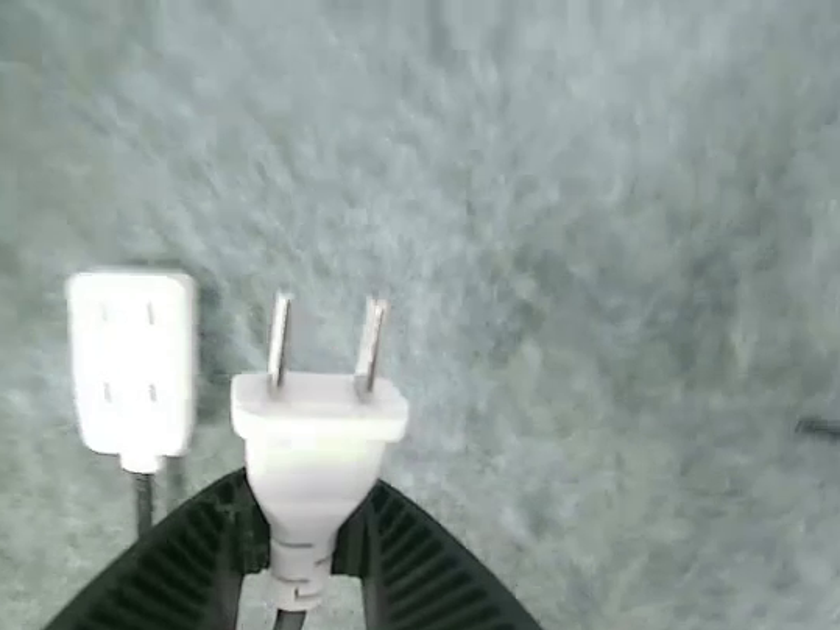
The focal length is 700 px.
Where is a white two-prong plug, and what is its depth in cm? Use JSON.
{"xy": [315, 424], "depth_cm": 10.5}
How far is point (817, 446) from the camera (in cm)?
22.5
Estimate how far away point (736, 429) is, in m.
0.22
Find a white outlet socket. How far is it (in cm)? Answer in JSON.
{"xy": [133, 384], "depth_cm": 19.1}
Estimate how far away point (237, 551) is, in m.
0.11
